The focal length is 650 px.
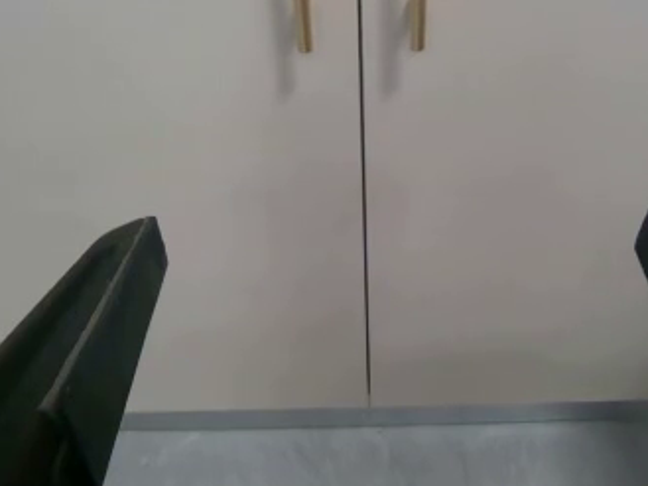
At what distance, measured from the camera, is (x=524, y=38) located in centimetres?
48.9

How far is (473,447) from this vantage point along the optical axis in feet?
2.70

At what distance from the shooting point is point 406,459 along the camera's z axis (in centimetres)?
81.8

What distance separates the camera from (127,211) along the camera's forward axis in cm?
60.0

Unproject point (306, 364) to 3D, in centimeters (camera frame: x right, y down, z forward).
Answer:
(-2.0, 14.3, 73.6)

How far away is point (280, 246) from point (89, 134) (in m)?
0.20

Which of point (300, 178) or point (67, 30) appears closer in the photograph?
point (67, 30)

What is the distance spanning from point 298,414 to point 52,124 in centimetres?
47.7

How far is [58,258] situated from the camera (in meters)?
0.64

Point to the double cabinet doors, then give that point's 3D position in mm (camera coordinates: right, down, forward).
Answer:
[359, 136], at (31, -90, 547)

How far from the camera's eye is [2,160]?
0.57 metres

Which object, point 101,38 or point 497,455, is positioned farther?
point 497,455

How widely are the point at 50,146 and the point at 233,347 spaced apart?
28.8cm

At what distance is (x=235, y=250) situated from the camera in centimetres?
62.9

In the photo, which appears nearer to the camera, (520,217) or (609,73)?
(609,73)

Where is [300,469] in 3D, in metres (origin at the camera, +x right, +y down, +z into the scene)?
(-0.030, 0.296, 0.817)

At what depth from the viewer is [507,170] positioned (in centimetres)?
56.4
